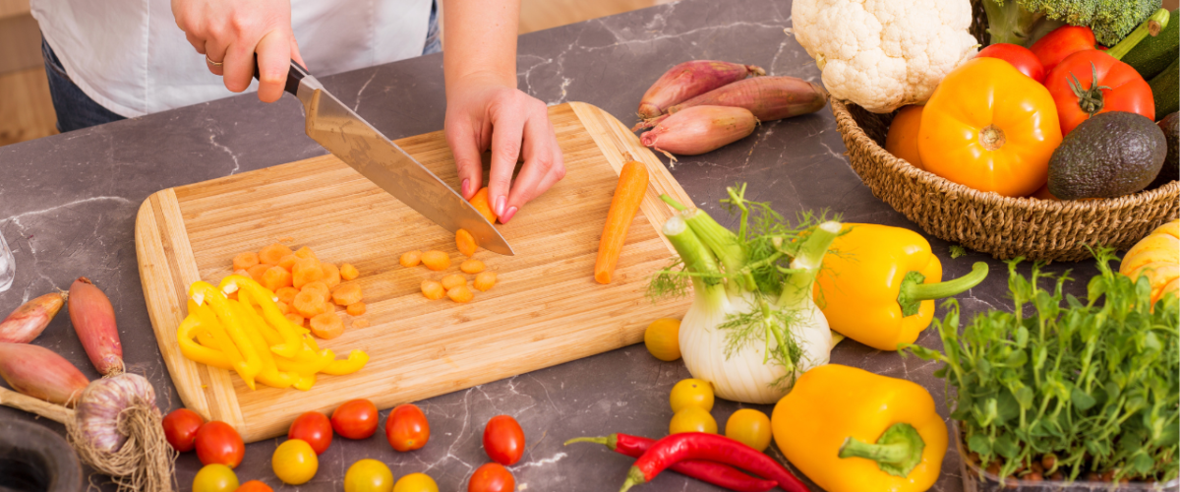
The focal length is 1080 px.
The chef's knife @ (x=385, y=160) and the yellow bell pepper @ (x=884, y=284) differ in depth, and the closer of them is the yellow bell pepper.
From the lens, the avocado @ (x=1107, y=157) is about 75.7 cm away.
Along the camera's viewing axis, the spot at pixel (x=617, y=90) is 112.5 cm out.
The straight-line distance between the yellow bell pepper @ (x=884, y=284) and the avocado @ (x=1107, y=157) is 18.1 cm.
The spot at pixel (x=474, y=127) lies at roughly 97.8 cm from the camera.
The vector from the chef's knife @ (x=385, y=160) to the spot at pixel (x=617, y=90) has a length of 33.0 cm.
